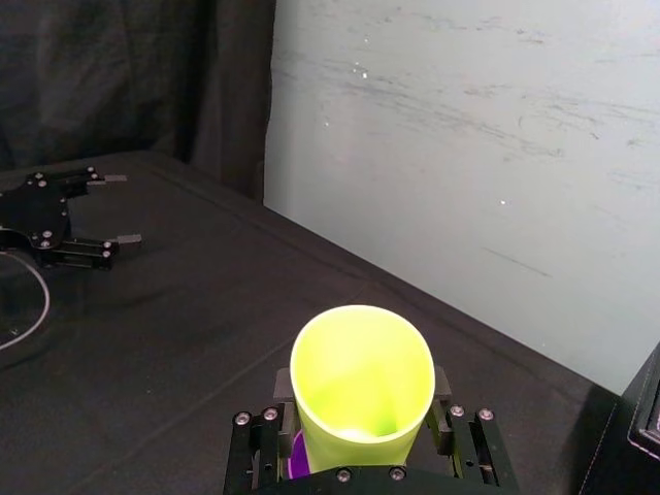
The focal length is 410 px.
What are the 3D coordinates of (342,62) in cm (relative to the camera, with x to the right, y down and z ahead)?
(1.7, -36.5, 77.1)

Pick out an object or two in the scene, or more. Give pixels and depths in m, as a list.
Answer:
- yellow-green cup [361,387]: 0.187 m

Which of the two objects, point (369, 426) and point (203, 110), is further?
point (203, 110)

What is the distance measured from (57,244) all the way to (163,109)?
536mm

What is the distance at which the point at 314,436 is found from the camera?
15.1cm

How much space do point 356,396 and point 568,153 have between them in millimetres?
533

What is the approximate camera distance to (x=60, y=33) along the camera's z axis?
612 millimetres

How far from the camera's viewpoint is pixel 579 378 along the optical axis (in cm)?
39.3

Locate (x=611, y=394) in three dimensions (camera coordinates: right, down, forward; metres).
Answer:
(0.263, 0.133, 0.381)

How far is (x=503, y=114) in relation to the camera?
23.81 inches

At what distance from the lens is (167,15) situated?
2.240 feet

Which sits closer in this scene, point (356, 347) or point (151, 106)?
point (356, 347)

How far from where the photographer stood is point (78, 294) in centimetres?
42.8

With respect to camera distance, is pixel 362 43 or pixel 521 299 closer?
pixel 521 299

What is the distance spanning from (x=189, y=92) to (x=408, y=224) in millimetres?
498

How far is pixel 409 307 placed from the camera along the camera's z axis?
46.2cm

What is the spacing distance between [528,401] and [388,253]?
50.3 centimetres

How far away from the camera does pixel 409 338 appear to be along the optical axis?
0.553ft
